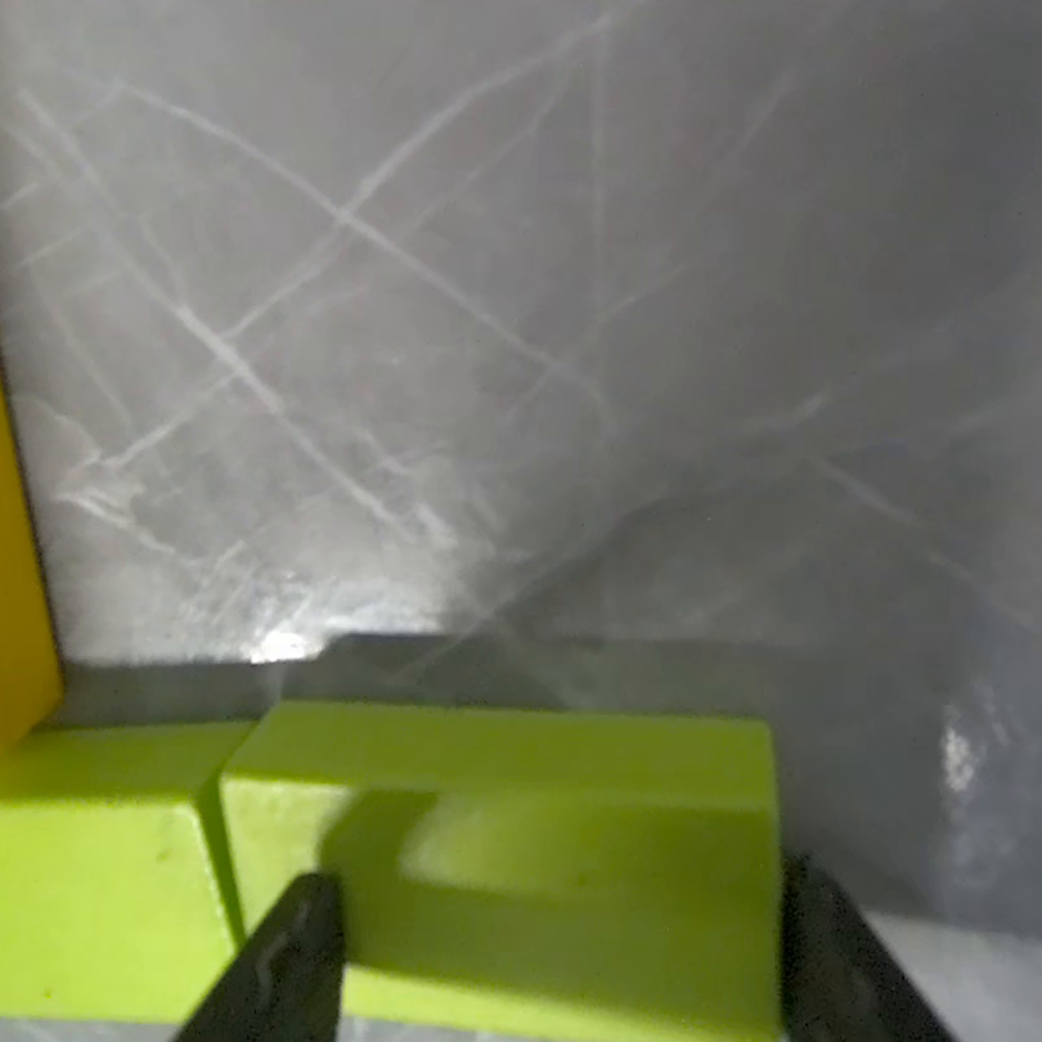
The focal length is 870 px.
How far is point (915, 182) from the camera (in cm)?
8.2
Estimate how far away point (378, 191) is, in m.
0.091
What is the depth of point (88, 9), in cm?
9.2
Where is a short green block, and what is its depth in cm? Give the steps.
Location: (552, 857)
Edge pixels: (232, 865), (781, 890)
Span in the image = √((781 − 232)² + (890 − 865)²) = 550 px
Real span ≈ 5.9 cm
Depth = focal length × real span ÷ span in the image = 870 × 5.9 ÷ 550 = 9.3 cm
